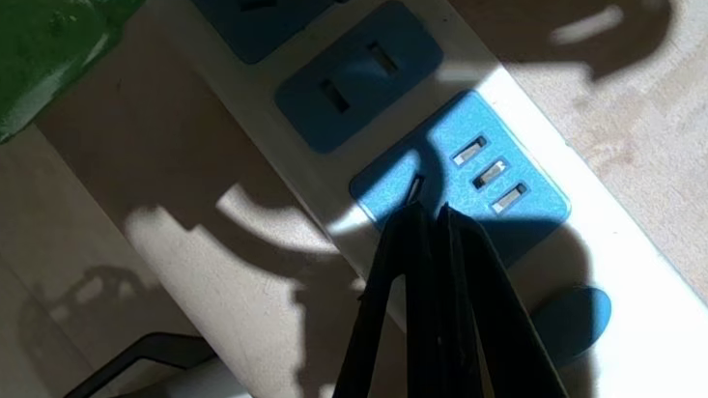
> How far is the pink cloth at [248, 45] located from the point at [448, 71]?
There isn't a pink cloth in this view.
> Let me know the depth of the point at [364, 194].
12.9cm.
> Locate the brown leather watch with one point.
This image doesn't seem to have a brown leather watch in it.
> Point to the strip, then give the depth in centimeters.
[623, 325], 11.3cm
